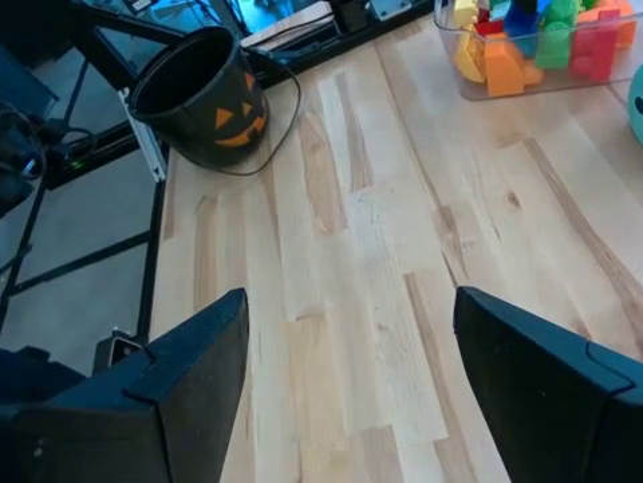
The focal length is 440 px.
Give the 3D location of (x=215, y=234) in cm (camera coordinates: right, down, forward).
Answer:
(-14.3, -1.0, 58.5)

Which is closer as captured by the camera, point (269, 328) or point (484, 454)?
point (484, 454)

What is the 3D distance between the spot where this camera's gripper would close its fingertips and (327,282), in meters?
0.366

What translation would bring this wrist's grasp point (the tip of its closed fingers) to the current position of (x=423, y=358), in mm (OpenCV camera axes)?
(82, 88, 283)

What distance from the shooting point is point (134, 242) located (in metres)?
2.042

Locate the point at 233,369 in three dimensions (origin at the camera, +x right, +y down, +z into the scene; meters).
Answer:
(-0.018, 0.027, 0.091)

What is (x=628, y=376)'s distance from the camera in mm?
64

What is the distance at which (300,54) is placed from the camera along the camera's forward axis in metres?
0.692

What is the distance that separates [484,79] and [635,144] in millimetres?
169

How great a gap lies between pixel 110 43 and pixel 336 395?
59.4cm

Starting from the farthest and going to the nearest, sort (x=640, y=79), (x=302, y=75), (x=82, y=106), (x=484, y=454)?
(x=82, y=106) → (x=302, y=75) → (x=640, y=79) → (x=484, y=454)

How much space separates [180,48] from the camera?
2.078 feet

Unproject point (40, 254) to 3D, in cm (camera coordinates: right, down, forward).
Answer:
(-150.8, 6.9, 231.7)

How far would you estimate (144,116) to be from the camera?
21.49 inches

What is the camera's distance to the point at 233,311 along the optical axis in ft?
0.296

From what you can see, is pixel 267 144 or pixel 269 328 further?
pixel 267 144

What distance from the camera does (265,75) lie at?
0.706 m

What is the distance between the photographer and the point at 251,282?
517mm

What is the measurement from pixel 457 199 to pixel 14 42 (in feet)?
13.723

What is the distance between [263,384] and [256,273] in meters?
0.134

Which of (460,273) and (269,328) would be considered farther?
(269,328)

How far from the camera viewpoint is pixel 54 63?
370.2 centimetres

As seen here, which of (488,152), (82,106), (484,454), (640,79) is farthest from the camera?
(82,106)

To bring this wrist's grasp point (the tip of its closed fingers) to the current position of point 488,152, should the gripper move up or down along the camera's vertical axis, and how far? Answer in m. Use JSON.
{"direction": "up", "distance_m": 0.116}

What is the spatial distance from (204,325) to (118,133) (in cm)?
84.5

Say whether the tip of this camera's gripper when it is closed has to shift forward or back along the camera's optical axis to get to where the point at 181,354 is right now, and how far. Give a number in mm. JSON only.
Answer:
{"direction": "back", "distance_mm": 38}

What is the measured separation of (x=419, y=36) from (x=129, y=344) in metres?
0.569
